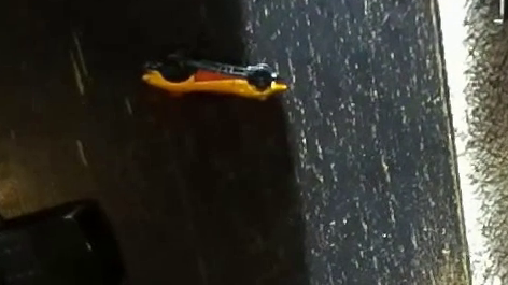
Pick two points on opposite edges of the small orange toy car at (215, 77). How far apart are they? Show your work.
Actual span ≈ 7.3 cm
Edge pixels: (143, 73), (284, 82)
Span in the image = √((284 − 143)² + (82 − 73)²) = 141 px
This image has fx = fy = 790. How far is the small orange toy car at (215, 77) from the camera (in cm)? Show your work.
Distance = focal length × actual span ÷ span in the image = 790 × 7.3 ÷ 141 = 40.9 cm
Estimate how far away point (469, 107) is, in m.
0.853
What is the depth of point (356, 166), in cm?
45.3
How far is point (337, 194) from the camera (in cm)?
45.7
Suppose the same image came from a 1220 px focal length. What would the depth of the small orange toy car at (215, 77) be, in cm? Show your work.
Distance = focal length × actual span ÷ span in the image = 1220 × 7.3 ÷ 141 = 63.2 cm
